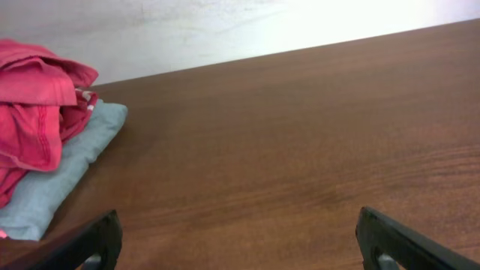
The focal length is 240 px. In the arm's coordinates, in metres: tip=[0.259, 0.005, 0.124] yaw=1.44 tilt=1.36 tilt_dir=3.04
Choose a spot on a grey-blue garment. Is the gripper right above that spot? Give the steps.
Grey-blue garment: pixel (43, 188)
Where the gripper would land: below the picture
Gap right in the picture ≈ -0.242 m
Gap up in the picture ≈ 0.124 m
Picture right, in the arm's axes = (cos(yaw), sin(yaw)) = (cos(1.44), sin(1.44)) = (0.130, 0.991)
Picture up, in the arm's axes = (-sin(yaw), cos(yaw)) = (-0.991, 0.130)
Move = gap right · picture right + gap up · picture up = -0.242 · (0.130, 0.991) + 0.124 · (-0.991, 0.130) = (-0.154, -0.224) m
Target = tip + move = (0.259, 0.005) + (-0.154, -0.224) = (0.105, -0.219) m
Distance to move = √((-0.154)² + (-0.224)²) = 0.272 m
Lined up (within 0.02 m)? 0.272 ≥ 0.02, so no
